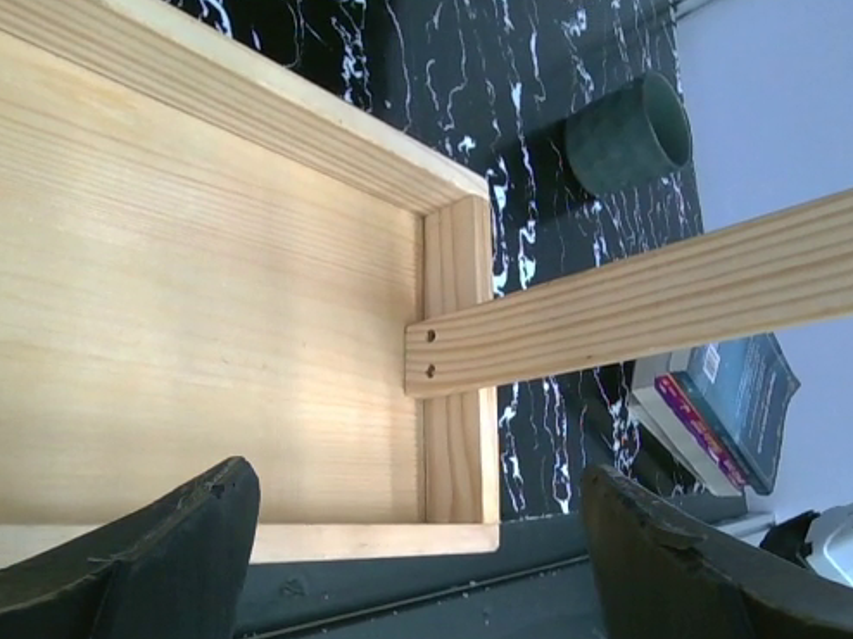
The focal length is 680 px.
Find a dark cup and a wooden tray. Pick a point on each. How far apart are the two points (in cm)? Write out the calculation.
Dark cup: at (629, 139), depth ≈ 57.8 cm
Wooden tray: at (157, 263), depth ≈ 31.7 cm
Difference across the image ≈ 33.9 cm
Depth difference = 57.8 - 31.7 = 26.1 cm
Total distance = √(difference across the image² + depth difference²) = √(33.9² + 26.1²) = 42.8 cm
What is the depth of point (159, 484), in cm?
30.1
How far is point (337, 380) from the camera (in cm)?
38.3
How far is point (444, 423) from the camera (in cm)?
41.2
